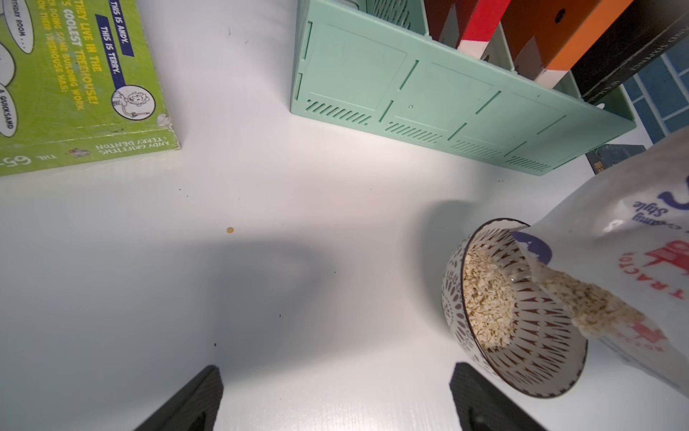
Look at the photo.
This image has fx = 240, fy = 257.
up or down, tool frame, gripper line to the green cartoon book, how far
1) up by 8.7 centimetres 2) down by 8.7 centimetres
1)
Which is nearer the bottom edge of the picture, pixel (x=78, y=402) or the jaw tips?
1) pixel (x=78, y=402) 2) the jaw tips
1)
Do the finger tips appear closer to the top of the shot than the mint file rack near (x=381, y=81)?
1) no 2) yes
1)
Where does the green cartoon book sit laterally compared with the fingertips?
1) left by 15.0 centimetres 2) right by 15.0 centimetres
1)
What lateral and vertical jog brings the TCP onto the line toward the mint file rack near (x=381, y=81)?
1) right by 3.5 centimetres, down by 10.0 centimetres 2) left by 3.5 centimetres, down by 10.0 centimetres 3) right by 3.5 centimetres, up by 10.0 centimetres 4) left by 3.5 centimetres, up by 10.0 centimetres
3)
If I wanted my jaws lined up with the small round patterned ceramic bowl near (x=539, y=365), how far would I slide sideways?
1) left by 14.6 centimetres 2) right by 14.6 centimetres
2)
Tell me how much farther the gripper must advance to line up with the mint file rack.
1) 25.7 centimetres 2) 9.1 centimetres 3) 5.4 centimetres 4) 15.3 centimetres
4)
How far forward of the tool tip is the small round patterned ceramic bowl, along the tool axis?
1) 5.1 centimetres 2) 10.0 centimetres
1)
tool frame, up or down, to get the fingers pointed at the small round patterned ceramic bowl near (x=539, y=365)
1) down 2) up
1)
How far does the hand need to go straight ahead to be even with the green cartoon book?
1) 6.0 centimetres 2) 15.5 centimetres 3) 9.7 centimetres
3)
